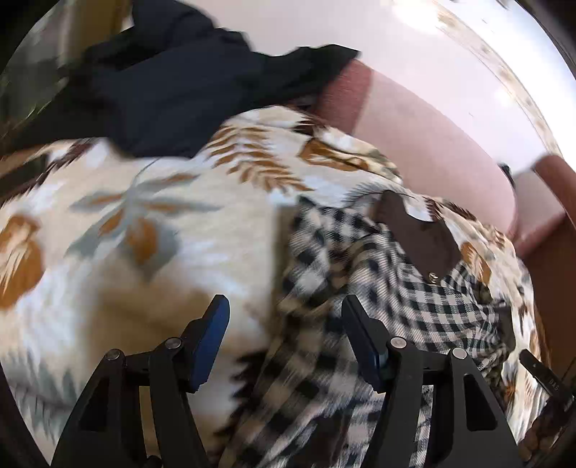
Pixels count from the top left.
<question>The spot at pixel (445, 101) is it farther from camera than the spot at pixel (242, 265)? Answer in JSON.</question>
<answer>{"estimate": true}</answer>
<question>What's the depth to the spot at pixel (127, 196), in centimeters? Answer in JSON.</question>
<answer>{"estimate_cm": 17.4}</answer>
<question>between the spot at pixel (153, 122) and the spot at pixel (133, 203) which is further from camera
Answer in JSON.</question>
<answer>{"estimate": "spot at pixel (153, 122)"}</answer>
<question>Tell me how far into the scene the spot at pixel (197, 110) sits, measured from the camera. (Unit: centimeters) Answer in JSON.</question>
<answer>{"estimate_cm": 23.2}</answer>
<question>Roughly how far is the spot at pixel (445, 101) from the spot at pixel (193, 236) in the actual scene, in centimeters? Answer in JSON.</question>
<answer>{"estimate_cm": 85.4}</answer>
